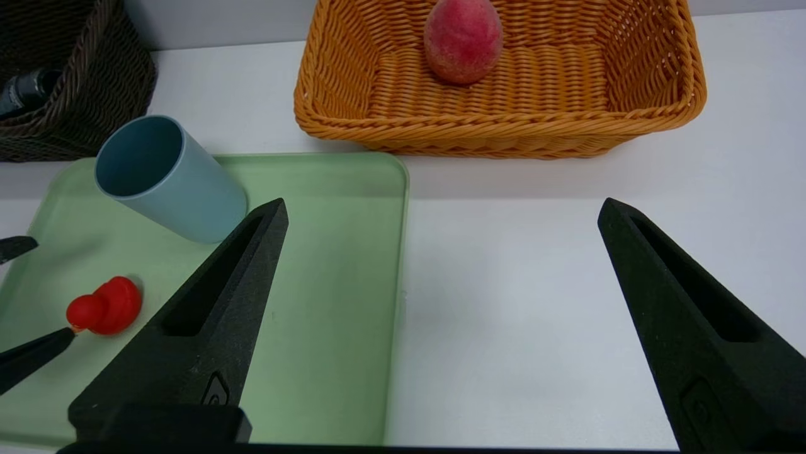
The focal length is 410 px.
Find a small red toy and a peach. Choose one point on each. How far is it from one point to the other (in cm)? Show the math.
Small red toy: pixel (102, 313), depth ≈ 33.4 cm
Peach: pixel (463, 23), depth ≈ 33.4 cm
Offset across the image ≈ 38.1 cm
Depth offset = 33.4 - 33.4 = 0.0 cm
Straight-line distance = sqrt(offset across the image^2 + depth offset^2) = sqrt(38.1^2 + 0.0^2) = 38.1 cm
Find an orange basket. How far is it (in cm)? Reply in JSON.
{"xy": [594, 82], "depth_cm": 37.6}
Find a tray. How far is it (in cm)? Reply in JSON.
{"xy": [317, 380], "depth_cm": 31.7}
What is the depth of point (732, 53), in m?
0.39
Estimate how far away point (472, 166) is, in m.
0.38
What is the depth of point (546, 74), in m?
0.39
